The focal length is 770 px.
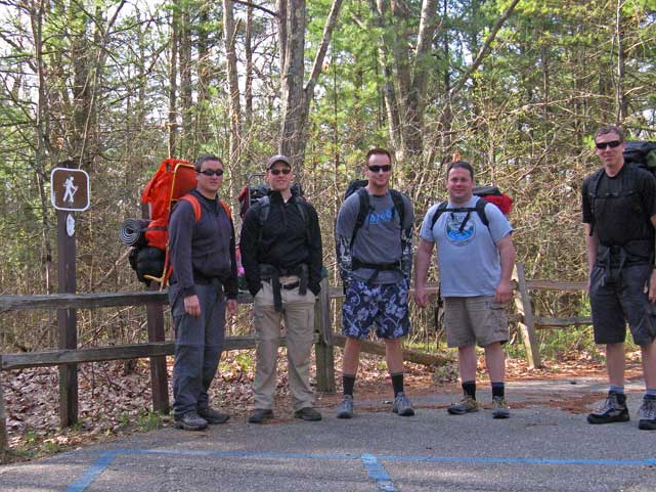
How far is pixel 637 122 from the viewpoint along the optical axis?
15.8 metres

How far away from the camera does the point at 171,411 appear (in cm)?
694

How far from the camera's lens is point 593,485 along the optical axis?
4.22 metres

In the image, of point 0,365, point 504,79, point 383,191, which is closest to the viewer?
point 0,365

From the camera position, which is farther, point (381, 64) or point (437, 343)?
point (381, 64)

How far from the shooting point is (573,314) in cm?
1573

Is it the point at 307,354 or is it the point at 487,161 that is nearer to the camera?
the point at 307,354

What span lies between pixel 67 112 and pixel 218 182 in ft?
21.5

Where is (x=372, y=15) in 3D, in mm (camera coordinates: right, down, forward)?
(1055, -5522, 18420)

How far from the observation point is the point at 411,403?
291 inches

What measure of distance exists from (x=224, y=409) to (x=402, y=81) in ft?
37.4

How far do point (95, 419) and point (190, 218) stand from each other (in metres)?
2.40

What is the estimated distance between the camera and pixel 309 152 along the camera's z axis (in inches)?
539

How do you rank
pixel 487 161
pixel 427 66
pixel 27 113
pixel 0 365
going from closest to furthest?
pixel 0 365 < pixel 27 113 < pixel 487 161 < pixel 427 66

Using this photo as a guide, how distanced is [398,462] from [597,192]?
2571 millimetres

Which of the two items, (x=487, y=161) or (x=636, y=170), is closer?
(x=636, y=170)

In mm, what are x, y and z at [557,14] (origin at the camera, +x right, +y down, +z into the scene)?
(5482, -5532, 18370)

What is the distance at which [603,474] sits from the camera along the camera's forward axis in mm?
4441

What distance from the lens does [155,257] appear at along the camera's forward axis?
252 inches

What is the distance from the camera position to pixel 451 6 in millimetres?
31423

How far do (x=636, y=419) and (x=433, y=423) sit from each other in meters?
1.58

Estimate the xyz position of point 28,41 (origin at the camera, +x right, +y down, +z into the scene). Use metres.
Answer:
(-4.60, -3.14, 11.80)

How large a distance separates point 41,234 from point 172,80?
3.60 metres
